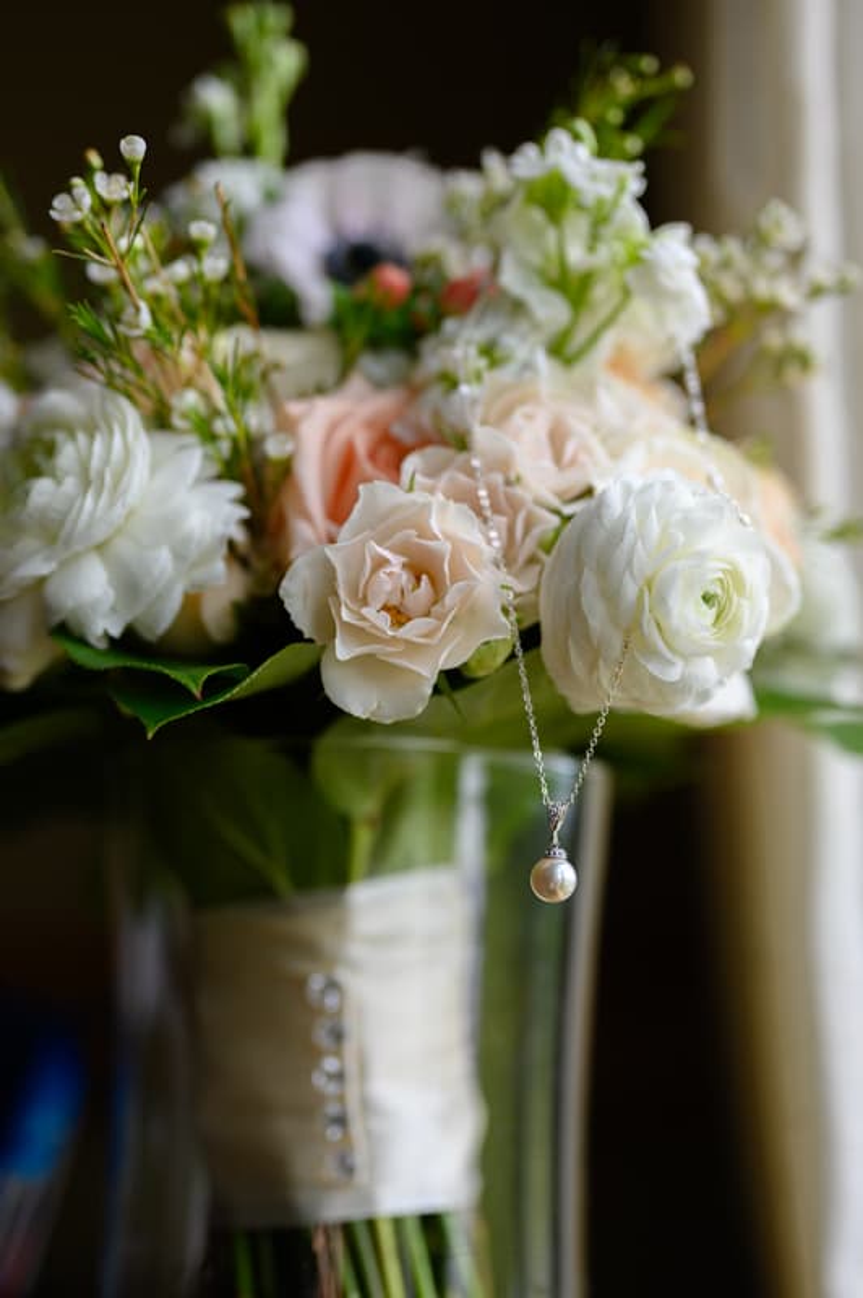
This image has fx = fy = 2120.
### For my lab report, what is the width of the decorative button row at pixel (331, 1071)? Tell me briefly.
About 8 mm, judging by the image.

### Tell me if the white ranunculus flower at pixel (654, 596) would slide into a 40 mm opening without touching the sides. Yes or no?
no

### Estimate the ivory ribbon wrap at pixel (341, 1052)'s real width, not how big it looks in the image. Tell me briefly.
Just about 68 mm.

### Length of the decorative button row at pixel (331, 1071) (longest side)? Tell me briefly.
About 51 mm.

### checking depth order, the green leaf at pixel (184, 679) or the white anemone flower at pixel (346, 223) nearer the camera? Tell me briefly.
That would be the green leaf.

